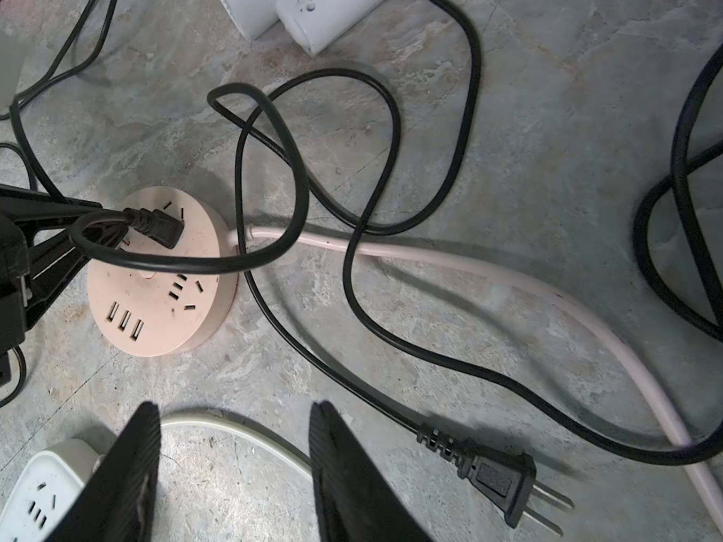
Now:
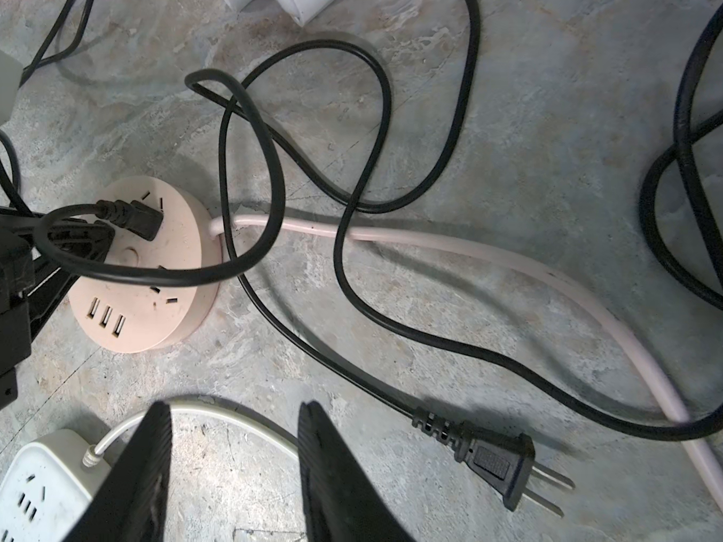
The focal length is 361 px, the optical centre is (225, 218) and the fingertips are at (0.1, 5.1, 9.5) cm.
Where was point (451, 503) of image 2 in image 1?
[454, 520]
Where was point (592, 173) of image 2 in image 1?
[588, 203]
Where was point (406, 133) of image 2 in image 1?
[410, 160]
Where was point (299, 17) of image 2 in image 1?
[310, 48]
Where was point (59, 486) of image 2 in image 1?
[69, 494]
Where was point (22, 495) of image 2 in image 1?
[32, 503]
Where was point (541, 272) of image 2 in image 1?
[544, 290]
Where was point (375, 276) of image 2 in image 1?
[380, 296]
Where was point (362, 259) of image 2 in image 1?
[368, 279]
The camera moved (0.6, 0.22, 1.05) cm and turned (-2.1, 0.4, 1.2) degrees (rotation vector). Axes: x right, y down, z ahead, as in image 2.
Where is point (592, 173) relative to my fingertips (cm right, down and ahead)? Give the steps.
Match in image 1: (588, 203)
Lens distortion: small
With the camera's turn undone = (588, 203) rotated by (2.1, -0.4, -1.2) degrees = (583, 182)
Disparity in x = 583 − 592 = -9 px, too small to triangulate
Estimated depth ≈ 17.6 cm
Right of the camera ≈ 18.0 cm
Down from the camera ≈ -2.0 cm
Offset = (right, down, depth) − fingertips = (18.0, -2.0, 17.6) − (0.1, 5.1, 9.5) = (17.9, -7.1, 8.1) cm
Would closing now pinch that exact spot? no
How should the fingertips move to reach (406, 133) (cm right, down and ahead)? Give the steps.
Match in image 1: (410, 160)
Lens distortion: small, but non-square pixels can throw off triangulation
Estimated depth ≈ 21.2 cm
Right of the camera ≈ 10.6 cm
Down from the camera ≈ -4.6 cm
Offset = (right, down, depth) − fingertips = (10.6, -4.6, 21.2) − (0.1, 5.1, 9.5) = (10.5, -9.7, 11.7) cm
Would closing now pinch that exact spot? no
